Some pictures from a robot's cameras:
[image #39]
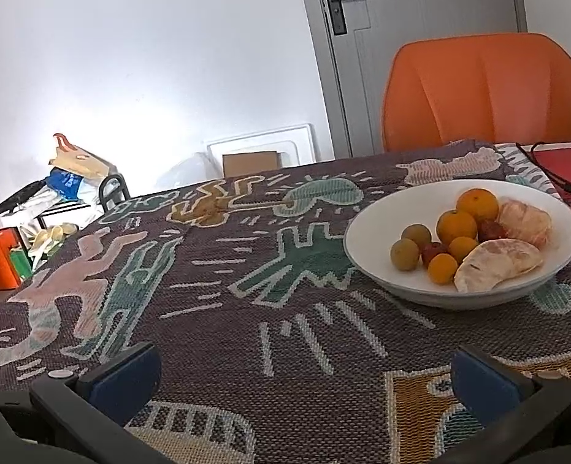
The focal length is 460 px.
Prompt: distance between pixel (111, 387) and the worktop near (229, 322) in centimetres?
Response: ~29.1 cm

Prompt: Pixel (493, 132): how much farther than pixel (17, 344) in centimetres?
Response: ~46.1 cm

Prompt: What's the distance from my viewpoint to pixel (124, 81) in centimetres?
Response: ~191.5 cm

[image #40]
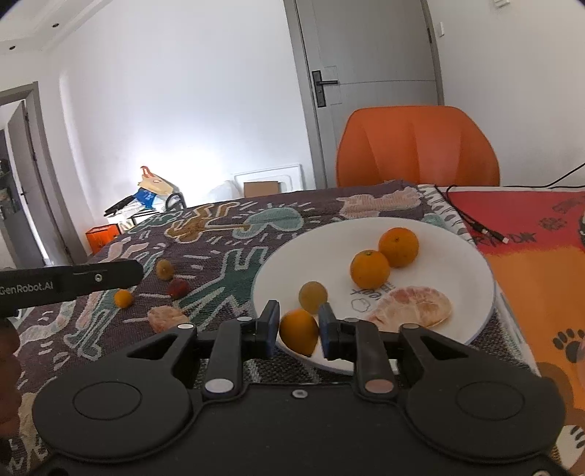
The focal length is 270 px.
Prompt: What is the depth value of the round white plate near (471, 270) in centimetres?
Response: ~20.2 cm

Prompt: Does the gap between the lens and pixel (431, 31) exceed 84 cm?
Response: yes

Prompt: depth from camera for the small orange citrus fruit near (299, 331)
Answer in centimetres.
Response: ~11.2 cm

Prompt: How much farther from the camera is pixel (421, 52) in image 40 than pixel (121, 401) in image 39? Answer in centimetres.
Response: 115.0 cm

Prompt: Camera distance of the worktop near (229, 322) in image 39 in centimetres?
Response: ~38.4 cm

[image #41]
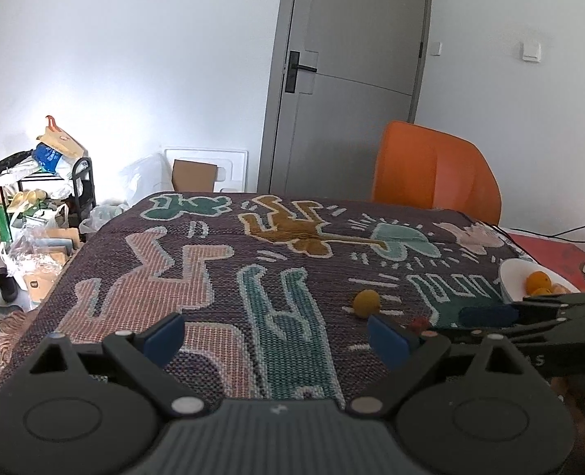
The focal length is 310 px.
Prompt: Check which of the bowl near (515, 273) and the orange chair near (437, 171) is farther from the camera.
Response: the orange chair

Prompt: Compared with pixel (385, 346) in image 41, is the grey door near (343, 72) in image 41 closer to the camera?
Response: no

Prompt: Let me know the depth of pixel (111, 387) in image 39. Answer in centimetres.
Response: ~9.7 cm

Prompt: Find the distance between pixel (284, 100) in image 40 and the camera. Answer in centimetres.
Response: ~153.3 cm

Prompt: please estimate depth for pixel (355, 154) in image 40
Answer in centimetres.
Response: ~69.5 cm

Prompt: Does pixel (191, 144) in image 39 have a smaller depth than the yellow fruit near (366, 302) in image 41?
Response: no

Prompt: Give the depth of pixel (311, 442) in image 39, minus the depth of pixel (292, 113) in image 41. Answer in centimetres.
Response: -131.6 cm

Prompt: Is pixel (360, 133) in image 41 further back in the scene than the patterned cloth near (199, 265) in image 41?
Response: yes

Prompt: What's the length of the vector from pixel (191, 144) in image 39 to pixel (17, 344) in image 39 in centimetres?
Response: ~167.6 cm

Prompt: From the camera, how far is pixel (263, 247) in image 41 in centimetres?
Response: ~35.2 cm

